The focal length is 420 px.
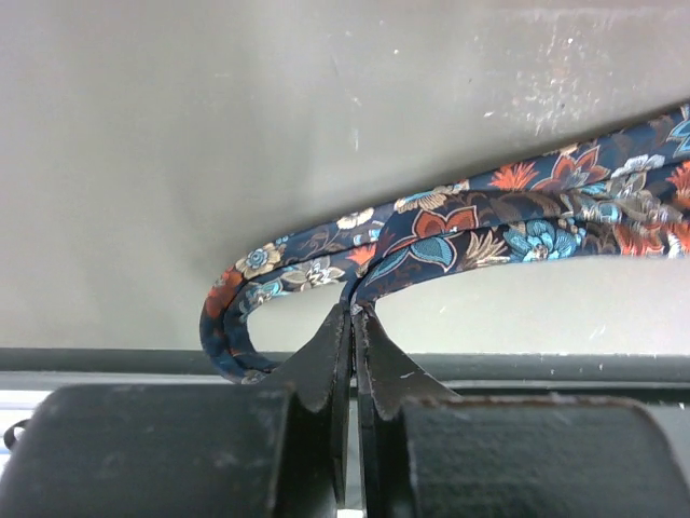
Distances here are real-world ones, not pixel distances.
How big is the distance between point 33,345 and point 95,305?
2.47 inches

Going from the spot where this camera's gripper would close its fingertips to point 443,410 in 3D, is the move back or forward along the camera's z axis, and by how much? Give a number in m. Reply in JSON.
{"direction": "back", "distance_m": 0.116}

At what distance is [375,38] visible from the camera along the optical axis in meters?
0.185

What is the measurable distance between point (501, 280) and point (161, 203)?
0.635ft

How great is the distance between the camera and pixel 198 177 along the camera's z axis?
8.62 inches

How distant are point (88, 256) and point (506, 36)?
249mm

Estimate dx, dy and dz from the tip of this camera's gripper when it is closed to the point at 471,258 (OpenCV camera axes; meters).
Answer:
(0.052, -0.020, 0.036)

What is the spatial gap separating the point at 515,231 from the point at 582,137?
0.061m

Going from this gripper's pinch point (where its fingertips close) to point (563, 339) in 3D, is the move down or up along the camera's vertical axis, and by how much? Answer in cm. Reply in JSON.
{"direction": "down", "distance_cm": 3.0}

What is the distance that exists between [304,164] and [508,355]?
173 mm

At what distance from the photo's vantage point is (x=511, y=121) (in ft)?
0.651

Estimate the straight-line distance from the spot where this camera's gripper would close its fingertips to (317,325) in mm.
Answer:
114

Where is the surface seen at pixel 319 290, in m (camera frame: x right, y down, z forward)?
(-0.018, 0.018, 0.247)

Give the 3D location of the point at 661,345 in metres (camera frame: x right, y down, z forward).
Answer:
(0.190, 0.053, 0.255)

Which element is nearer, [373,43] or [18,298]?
[373,43]

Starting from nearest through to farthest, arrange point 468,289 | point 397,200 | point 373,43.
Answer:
point 373,43, point 397,200, point 468,289

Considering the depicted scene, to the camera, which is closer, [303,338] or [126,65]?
[126,65]

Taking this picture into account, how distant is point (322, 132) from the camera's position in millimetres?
205

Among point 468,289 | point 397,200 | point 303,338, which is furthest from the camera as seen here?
point 303,338

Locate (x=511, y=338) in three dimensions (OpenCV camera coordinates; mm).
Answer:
(99, 48, 257)

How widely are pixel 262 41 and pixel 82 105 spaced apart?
0.096 meters

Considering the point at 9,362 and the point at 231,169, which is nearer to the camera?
the point at 231,169

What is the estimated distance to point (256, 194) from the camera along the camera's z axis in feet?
0.728

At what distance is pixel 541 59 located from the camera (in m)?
0.186

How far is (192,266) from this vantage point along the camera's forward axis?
0.244 meters

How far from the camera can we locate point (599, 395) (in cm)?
3.4

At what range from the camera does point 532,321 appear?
0.822ft
